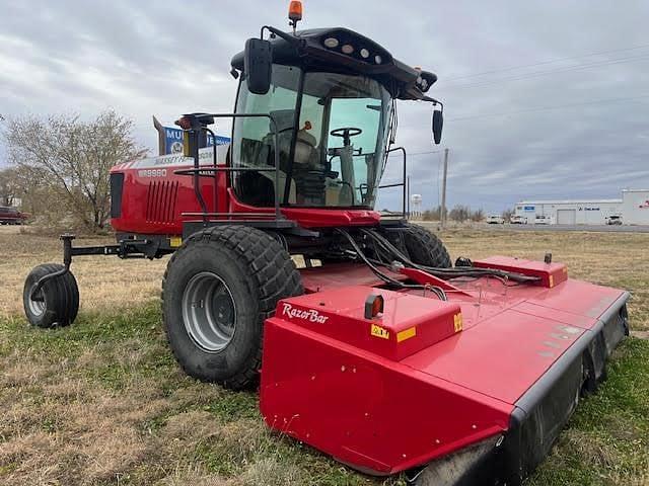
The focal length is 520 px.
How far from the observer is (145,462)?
2.41 m

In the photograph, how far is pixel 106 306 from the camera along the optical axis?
5.87m

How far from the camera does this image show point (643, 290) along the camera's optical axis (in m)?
7.08

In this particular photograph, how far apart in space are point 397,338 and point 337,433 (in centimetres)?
53

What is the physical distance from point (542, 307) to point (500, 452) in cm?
161

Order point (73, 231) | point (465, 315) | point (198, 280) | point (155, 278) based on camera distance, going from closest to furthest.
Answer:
1. point (465, 315)
2. point (198, 280)
3. point (155, 278)
4. point (73, 231)

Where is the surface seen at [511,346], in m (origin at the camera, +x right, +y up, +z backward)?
(0.88, -0.49, -2.45)

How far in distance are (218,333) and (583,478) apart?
229 centimetres

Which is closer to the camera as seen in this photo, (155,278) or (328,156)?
(328,156)

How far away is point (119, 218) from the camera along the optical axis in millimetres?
5309

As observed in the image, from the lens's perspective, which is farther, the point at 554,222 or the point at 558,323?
the point at 554,222

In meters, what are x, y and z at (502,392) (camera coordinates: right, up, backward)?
(0.68, -0.57, -1.98)

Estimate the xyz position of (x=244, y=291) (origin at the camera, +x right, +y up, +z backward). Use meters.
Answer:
(-0.47, -0.28, -3.09)

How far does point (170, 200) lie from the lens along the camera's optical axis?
4.68 meters

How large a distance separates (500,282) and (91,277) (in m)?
6.65

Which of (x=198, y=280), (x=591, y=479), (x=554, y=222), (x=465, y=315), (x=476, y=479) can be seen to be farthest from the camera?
(x=554, y=222)

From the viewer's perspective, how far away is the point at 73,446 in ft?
8.39

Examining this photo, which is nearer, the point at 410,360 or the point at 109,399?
the point at 410,360

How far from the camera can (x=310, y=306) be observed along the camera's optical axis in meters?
2.56

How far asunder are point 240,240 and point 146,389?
1119 millimetres

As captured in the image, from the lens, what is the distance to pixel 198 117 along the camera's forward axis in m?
3.85

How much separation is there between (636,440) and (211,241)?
2.60 m

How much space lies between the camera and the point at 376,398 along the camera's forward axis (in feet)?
7.11
